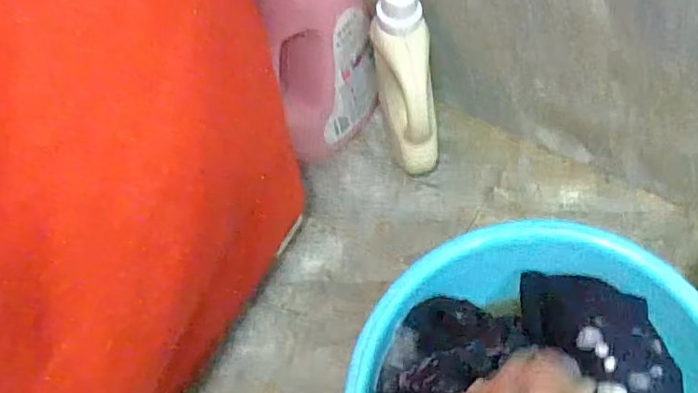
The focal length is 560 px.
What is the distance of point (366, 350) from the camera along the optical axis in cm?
51.7

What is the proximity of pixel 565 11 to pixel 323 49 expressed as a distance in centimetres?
33.7

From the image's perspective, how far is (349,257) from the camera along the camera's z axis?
2.869ft

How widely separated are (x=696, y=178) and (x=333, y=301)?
0.559 meters

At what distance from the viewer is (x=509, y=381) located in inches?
13.74

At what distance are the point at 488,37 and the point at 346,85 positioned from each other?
22.3 centimetres

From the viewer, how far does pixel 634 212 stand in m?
0.826

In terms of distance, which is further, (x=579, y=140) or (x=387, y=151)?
(x=387, y=151)

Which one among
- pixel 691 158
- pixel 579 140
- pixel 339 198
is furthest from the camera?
pixel 339 198

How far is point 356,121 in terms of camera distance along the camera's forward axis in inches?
37.16

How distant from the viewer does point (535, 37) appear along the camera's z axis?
2.464ft

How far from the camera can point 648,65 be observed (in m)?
0.666

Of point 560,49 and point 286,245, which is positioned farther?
point 286,245

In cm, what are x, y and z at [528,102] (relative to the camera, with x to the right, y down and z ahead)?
(27.9, -14.7, 85.0)

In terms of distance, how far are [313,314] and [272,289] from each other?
0.246ft

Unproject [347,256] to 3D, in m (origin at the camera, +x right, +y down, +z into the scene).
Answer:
(0.000, 0.094, 0.875)

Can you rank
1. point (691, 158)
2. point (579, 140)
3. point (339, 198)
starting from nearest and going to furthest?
point (691, 158) < point (579, 140) < point (339, 198)

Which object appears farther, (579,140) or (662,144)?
(579,140)

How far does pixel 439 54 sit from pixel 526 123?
176mm

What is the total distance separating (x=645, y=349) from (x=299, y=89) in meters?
0.593

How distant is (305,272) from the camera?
86.3cm

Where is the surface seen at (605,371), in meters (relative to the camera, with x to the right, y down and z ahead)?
(0.234, 0.161, 0.470)

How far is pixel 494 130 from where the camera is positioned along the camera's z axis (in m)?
0.914
